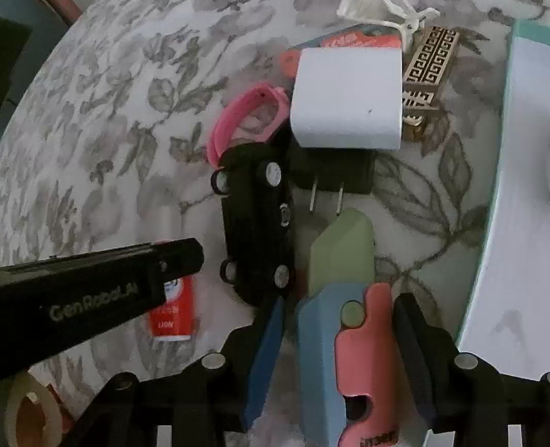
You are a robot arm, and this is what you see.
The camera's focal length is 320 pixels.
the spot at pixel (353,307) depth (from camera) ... 11.1 cm
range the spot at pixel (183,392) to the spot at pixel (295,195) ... 11.6 cm
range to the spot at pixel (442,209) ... 13.3 cm
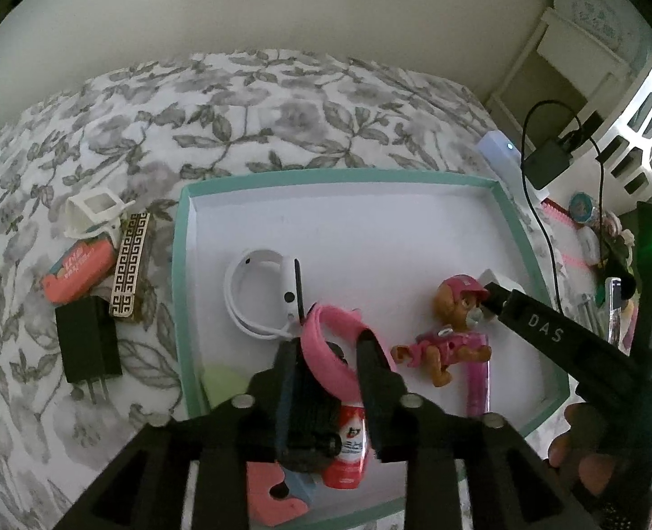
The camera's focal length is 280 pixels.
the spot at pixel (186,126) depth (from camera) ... 22.6 cm
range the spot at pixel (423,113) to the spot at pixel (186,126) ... 28.8 cm
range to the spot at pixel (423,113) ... 31.3 cm
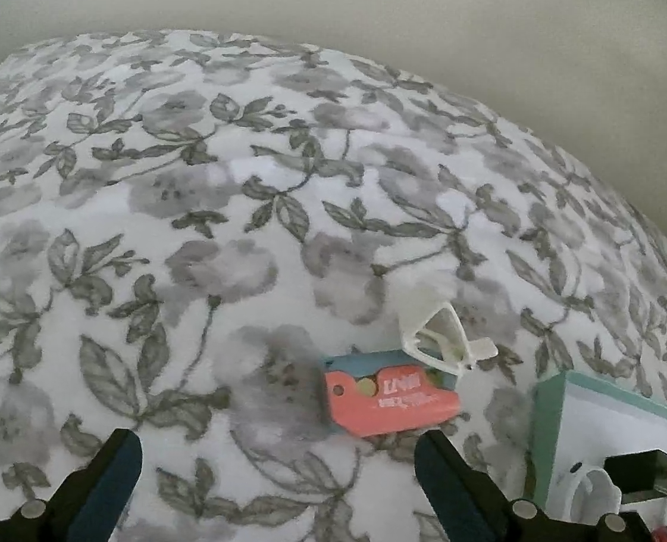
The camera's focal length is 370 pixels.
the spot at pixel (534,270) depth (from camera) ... 25.2 cm
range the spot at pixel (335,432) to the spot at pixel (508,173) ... 28.0 cm
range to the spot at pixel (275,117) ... 29.7 cm
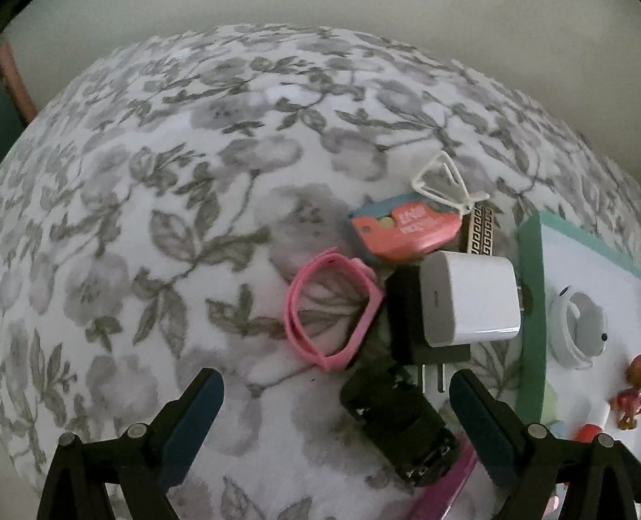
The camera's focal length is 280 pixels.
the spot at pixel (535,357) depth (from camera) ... 13.0 cm
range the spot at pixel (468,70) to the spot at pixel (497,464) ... 46.5 cm
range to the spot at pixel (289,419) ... 13.3 cm
